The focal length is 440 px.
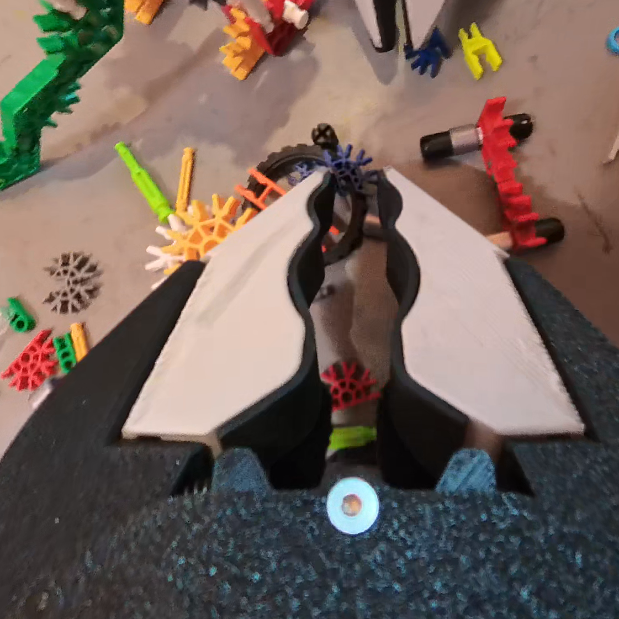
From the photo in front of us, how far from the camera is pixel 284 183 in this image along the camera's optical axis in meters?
0.161

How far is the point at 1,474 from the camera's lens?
2.74 inches

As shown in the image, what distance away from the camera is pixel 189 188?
0.171 meters

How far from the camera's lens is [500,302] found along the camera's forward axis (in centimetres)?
8.2

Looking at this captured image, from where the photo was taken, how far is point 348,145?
15.2 cm

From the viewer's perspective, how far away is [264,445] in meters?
0.075

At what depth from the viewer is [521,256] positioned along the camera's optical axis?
0.475 feet

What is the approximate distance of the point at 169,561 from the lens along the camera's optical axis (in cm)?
5.5

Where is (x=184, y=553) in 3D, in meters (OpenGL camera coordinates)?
(-0.013, -0.024, -0.056)

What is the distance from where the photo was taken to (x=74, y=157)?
18.2cm

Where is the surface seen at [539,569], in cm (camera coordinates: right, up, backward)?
(2.4, -2.6, -5.0)
